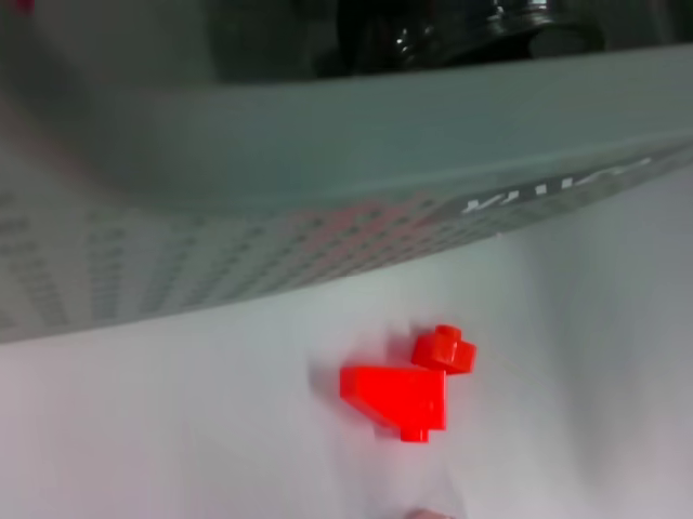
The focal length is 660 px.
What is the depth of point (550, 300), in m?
0.24
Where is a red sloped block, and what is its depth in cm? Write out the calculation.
Position in the image: (401, 399)
Edge pixels: (348, 401), (444, 407)
Apparent size = sqrt((444 - 348)^2 + (407 - 401)^2) = 96 px
True size: about 3.1 cm
Distance = focal length * true size / apparent size = 660 * 3.1 / 96 = 21.3 cm
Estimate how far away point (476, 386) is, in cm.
22.9
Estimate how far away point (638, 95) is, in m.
0.07
